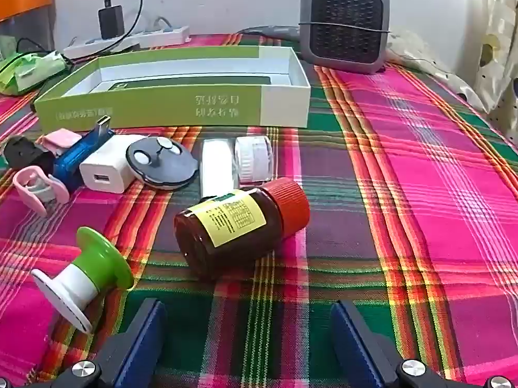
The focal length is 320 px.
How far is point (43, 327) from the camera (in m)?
0.116
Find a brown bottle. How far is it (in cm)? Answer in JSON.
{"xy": [228, 230], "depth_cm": 12.4}
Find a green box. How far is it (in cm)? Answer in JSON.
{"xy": [263, 97], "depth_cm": 22.9}
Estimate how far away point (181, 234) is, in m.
0.130
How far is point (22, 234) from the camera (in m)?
0.159
